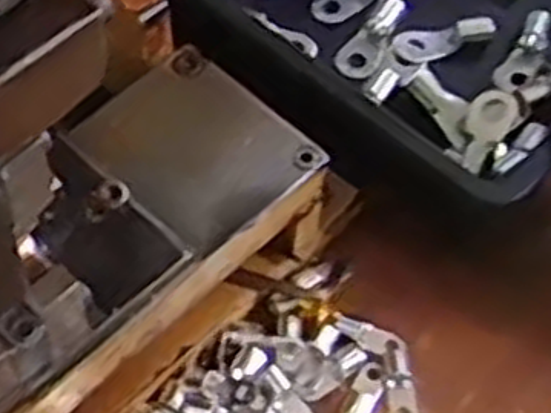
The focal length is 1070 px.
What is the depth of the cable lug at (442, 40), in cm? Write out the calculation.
Edge pixels: (390, 51), (497, 30)
Actual size ~ 5.8 cm
Size in pixels = sqrt((497 - 390)**2 + (51 - 30)**2) = 109 px
Distance from the camera = focal length * actual size / size in pixels = 1070 * 5.8 / 109 = 56.9 cm
